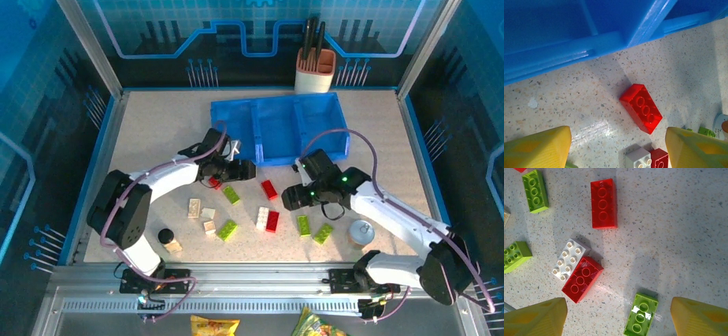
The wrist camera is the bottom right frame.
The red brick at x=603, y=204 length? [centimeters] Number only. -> 6.6
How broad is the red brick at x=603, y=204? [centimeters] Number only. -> 3.5
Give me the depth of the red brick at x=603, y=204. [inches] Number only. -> 7.3
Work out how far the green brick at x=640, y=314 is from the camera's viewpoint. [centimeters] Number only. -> 18.6
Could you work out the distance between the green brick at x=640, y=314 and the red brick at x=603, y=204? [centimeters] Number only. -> 15.8
